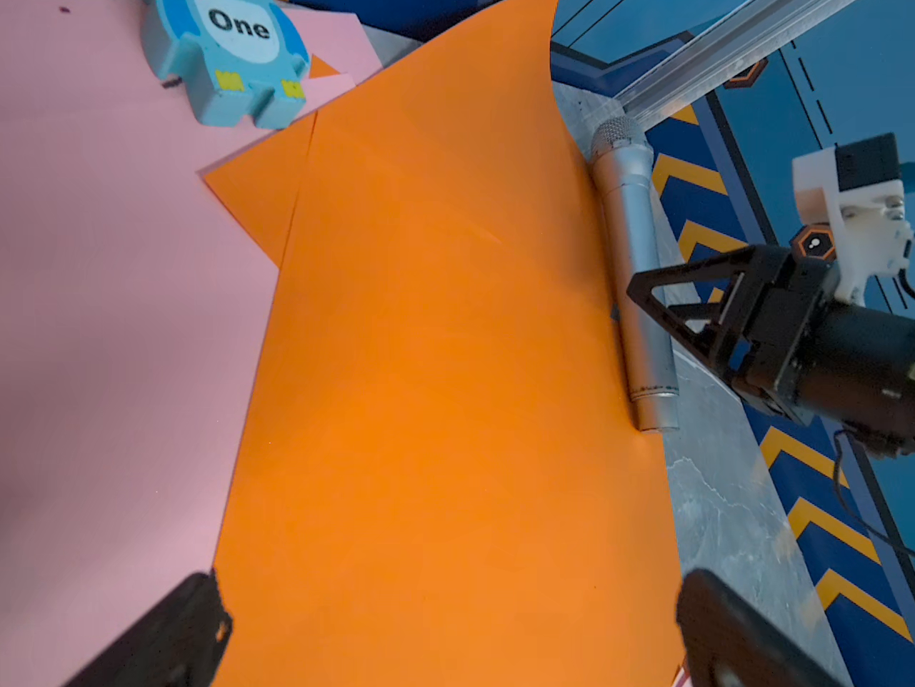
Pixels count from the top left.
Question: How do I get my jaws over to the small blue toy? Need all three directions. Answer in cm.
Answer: 8.0cm left, 9.6cm up and 12.7cm forward, gripper frame.

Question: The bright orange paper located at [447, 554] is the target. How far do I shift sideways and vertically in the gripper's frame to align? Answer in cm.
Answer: It's 0.3cm left and 7.2cm down.

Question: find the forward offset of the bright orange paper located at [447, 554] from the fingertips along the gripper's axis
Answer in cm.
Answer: 6.8cm.

